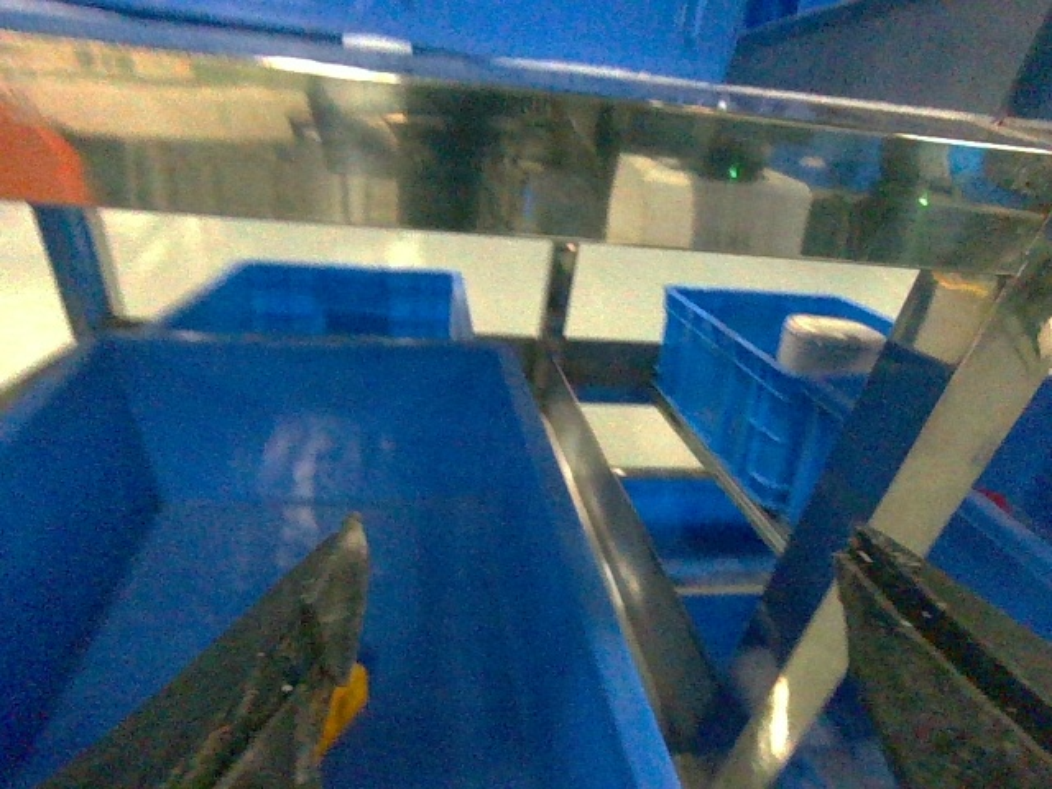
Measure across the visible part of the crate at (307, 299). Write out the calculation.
Physical size ≈ 33.3 cm
Opposite edges: (195, 295), (466, 305)
Size in pixels = √((466 - 195)² + (305 - 295)²) = 271 px
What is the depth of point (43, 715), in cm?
42.9
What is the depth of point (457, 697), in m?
0.474
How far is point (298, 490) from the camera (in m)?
0.645
